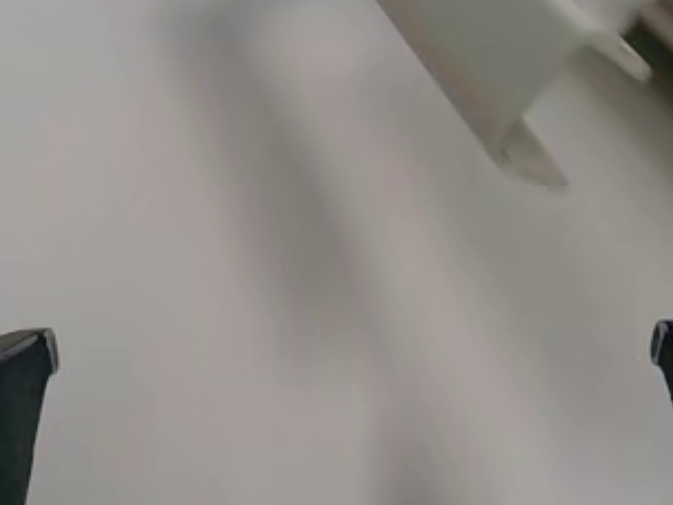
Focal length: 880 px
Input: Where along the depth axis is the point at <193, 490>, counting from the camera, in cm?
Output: 14.4 centimeters
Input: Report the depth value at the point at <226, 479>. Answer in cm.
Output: 14.8 centimeters
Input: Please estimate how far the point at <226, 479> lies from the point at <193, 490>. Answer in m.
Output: 0.006 meters
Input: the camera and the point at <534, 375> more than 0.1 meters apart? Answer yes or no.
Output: yes
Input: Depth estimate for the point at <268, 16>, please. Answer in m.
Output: 0.270 meters
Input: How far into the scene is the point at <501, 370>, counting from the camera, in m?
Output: 0.181 meters
